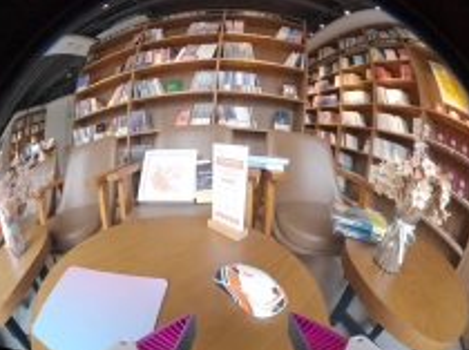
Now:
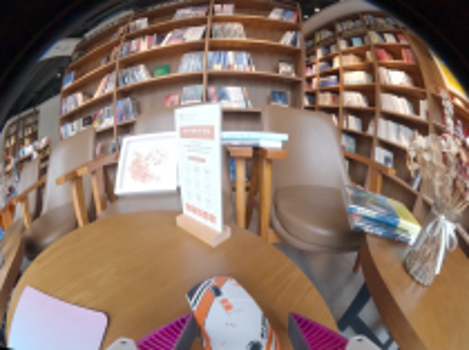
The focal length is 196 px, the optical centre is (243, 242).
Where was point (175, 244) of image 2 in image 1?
[209, 238]
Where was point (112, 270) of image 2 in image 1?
[163, 253]
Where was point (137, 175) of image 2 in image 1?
[158, 185]
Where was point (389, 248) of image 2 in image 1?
[364, 248]
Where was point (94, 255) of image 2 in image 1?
[143, 243]
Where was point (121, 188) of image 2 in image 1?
[143, 196]
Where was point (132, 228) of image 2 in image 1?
[172, 226]
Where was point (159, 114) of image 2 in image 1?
[178, 133]
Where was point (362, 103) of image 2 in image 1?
[360, 123]
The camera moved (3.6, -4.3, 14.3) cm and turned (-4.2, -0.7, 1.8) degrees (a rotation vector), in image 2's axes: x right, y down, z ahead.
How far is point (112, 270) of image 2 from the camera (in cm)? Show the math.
Match in image 1: (163, 253)
Lens distortion: too large to triangulate
Estimated depth: about 24.6 cm
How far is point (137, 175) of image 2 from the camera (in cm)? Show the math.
Match in image 1: (158, 185)
Lens distortion: too large to triangulate
Estimated depth: about 71.8 cm
